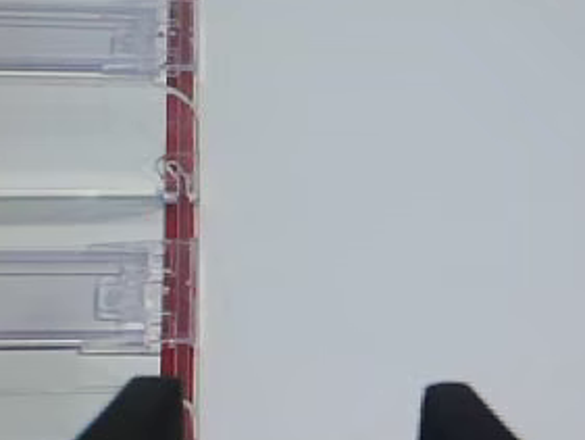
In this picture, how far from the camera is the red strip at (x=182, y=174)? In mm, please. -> 365
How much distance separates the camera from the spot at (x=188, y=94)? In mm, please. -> 388
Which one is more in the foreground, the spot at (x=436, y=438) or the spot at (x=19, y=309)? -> spot at (x=436, y=438)
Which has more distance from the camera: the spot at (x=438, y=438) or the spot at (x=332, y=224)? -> spot at (x=332, y=224)
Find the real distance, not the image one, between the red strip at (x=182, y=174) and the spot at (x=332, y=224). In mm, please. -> 57
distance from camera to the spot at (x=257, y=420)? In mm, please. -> 310
